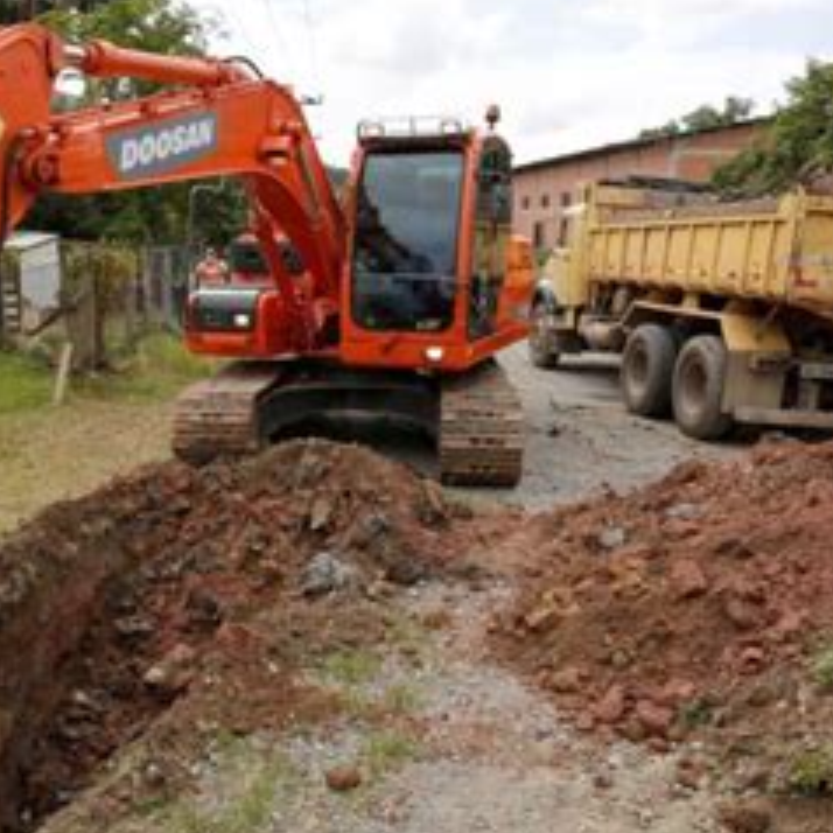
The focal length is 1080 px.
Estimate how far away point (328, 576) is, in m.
5.336
